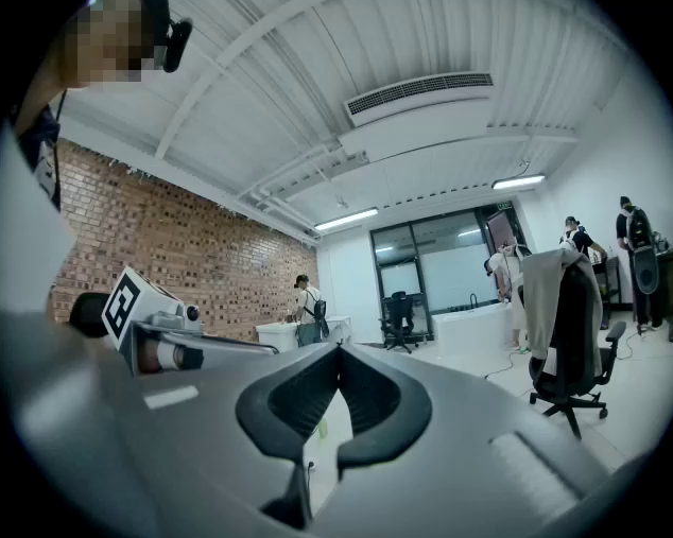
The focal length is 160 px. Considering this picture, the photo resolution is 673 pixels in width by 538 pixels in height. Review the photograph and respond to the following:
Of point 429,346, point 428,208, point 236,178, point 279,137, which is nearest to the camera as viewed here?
point 279,137

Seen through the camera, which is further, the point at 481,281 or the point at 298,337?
the point at 481,281

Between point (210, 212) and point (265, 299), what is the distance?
143.7 centimetres

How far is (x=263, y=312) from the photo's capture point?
223.7cm

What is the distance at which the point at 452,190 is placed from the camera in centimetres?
259.1

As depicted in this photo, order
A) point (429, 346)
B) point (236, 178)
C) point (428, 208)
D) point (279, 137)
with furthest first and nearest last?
point (428, 208) → point (429, 346) → point (236, 178) → point (279, 137)

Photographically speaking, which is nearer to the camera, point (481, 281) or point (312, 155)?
point (312, 155)

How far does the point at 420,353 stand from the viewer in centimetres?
228.5

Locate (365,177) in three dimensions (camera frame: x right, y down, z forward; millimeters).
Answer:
(446, -1418, 2260)

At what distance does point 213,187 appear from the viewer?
64.44 inches

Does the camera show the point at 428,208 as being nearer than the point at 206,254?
No

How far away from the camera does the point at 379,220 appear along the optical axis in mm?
3270

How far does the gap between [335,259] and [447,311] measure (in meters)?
2.659

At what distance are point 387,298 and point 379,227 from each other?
1694mm

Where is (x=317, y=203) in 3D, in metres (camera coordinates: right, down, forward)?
(-0.342, -1.198, 2.780)

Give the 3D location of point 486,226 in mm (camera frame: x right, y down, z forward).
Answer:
(3210, -912, 2591)

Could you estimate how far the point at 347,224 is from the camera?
11.670ft

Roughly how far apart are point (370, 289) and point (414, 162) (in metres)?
2.418

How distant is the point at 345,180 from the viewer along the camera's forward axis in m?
2.291

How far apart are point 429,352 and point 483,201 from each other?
3.240 metres

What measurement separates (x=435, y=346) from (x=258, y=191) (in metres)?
3.811

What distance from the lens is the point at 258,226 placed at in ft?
7.841

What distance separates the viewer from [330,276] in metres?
3.690
